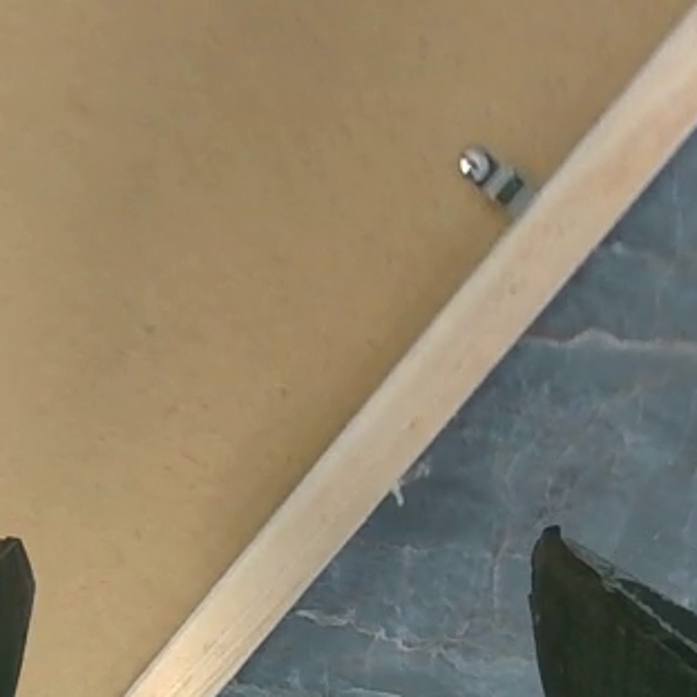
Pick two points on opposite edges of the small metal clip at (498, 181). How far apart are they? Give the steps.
Actual size ≈ 1.8 cm
Edge pixels: (463, 152), (527, 204)
Size in the image = √((527 - 463)² + (204 - 152)²) = 82 px
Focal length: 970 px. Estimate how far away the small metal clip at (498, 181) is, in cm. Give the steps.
Depth = focal length × actual size / size in the image = 970 × 1.8 / 82 = 21.3 cm
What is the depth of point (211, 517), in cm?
22.2
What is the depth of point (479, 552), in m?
0.233
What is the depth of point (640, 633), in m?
0.103
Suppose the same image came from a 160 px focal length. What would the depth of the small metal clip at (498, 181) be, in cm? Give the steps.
Depth = focal length × actual size / size in the image = 160 × 1.8 / 82 = 3.5 cm
